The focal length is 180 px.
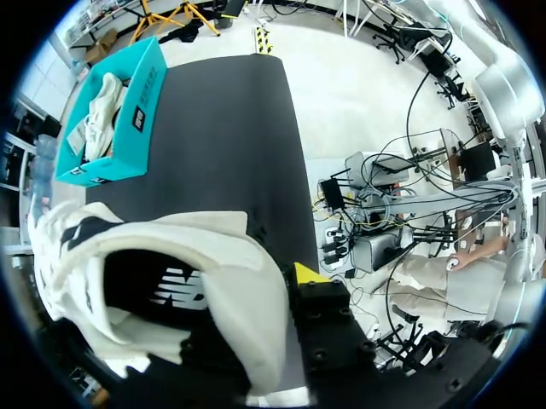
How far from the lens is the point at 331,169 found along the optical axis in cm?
118.3

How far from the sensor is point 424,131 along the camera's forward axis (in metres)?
1.621

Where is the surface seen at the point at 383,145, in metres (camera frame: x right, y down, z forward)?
(0.981, -0.504, 1.433)

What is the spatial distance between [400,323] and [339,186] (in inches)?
70.31

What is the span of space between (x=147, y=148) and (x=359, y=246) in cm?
118.3

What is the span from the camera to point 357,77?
1.499 meters

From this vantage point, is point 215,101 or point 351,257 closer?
point 215,101

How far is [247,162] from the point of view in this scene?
423 mm

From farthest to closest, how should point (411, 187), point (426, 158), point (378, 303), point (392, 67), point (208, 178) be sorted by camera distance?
1. point (392, 67)
2. point (411, 187)
3. point (378, 303)
4. point (426, 158)
5. point (208, 178)

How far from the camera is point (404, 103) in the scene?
161.0cm

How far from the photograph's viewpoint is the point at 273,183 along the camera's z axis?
1.407 feet

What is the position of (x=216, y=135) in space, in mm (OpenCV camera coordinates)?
(-159, -162, 415)

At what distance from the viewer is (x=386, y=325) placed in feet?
4.141

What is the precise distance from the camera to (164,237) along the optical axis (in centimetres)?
7.4

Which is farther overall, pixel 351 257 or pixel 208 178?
pixel 351 257

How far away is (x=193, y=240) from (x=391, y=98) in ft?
7.686

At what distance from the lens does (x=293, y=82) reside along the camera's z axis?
1.340m

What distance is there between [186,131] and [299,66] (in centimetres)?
153.1

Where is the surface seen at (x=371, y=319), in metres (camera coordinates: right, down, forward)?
(0.870, 1.136, 1.242)

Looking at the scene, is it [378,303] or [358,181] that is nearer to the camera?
[358,181]

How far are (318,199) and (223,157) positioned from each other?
0.834 meters

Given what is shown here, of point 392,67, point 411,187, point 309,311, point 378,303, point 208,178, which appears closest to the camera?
point 309,311

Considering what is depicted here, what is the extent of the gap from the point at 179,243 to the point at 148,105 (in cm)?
49.2
